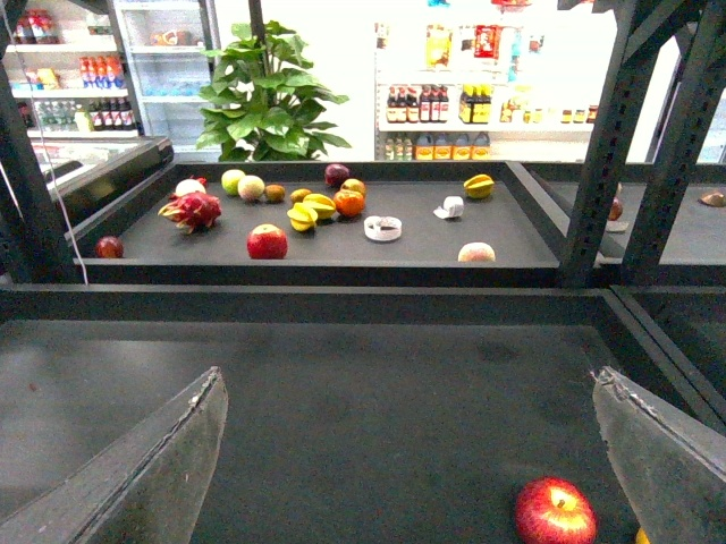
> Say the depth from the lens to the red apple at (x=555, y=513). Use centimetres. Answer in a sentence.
From the viewpoint of this photo, the red apple at (x=555, y=513) is 47 cm away.
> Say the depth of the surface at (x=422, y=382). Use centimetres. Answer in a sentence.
From the viewpoint of this photo, the surface at (x=422, y=382) is 72 cm away.
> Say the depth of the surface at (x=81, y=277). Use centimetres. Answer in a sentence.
From the viewpoint of this photo, the surface at (x=81, y=277) is 92 cm away.
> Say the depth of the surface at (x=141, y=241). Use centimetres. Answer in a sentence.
From the viewpoint of this photo, the surface at (x=141, y=241) is 112 cm away.
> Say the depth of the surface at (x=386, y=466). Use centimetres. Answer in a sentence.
From the viewpoint of this photo, the surface at (x=386, y=466) is 59 cm away.
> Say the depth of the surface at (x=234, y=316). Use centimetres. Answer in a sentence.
From the viewpoint of this photo, the surface at (x=234, y=316) is 85 cm away.
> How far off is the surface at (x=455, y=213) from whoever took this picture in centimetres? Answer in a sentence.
The estimated depth of the surface at (x=455, y=213) from the camera is 123 cm.
